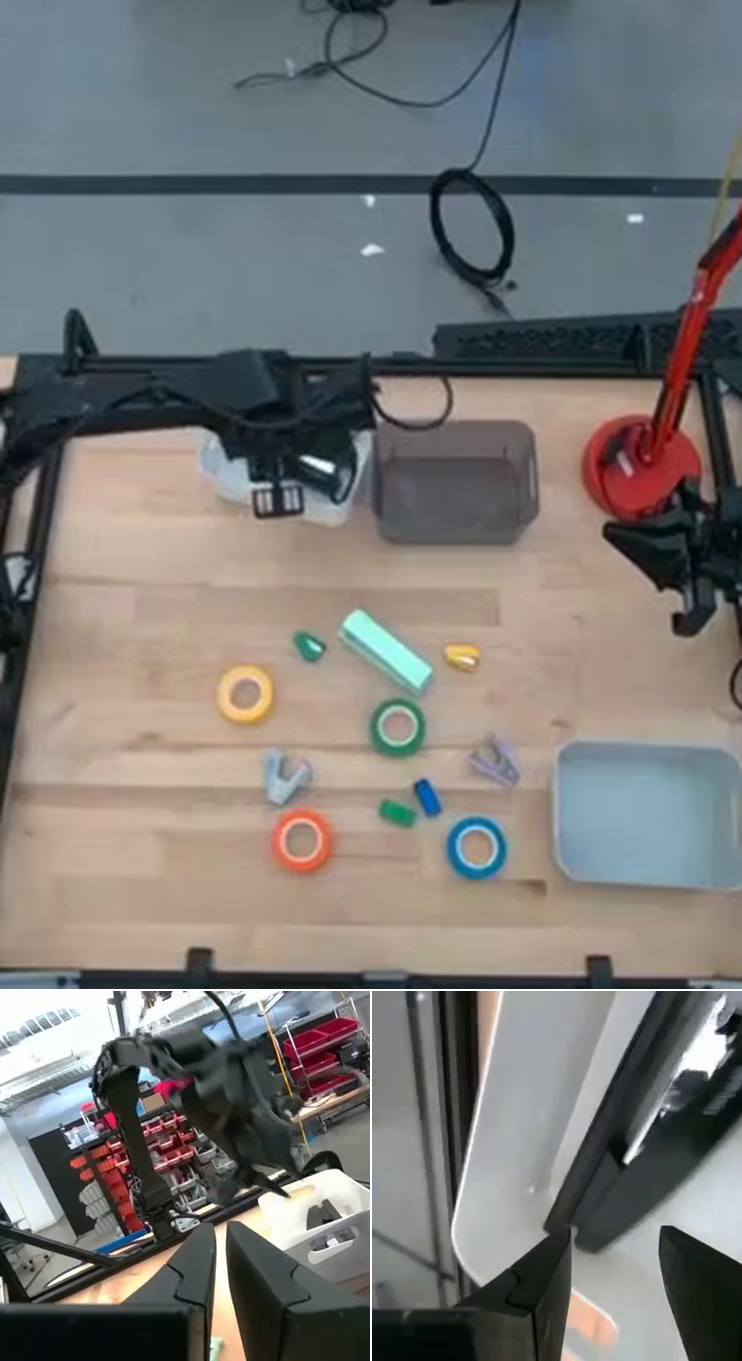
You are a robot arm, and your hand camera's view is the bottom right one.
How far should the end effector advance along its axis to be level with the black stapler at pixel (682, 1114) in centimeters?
About 5.8 cm, forward only.

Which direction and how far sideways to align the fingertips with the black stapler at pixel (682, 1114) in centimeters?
About 3.6 cm to the right.

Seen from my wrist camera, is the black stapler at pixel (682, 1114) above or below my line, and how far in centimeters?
About 3.1 cm up.

